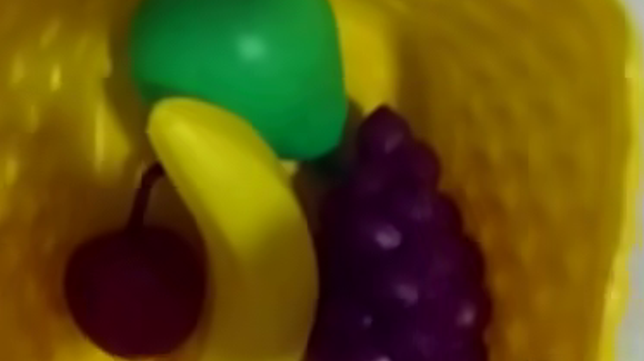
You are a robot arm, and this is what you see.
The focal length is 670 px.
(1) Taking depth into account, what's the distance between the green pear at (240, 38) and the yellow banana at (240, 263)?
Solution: That's roughly 66 millimeters.
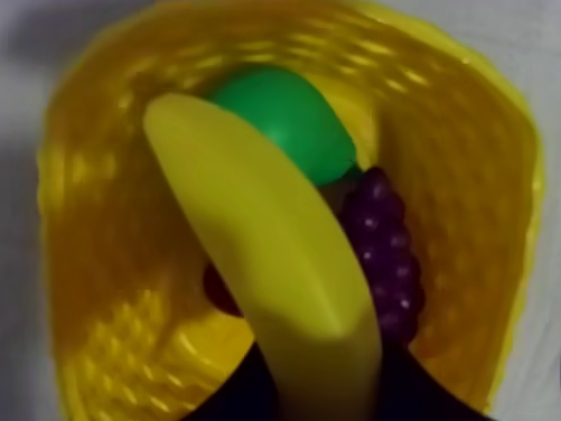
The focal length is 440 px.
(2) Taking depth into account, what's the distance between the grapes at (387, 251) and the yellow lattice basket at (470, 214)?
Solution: That's roughly 42 millimeters.
